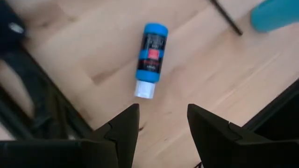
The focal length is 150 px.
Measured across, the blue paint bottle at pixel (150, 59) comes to 32 millimeters.
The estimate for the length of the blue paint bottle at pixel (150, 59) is 100 millimeters.
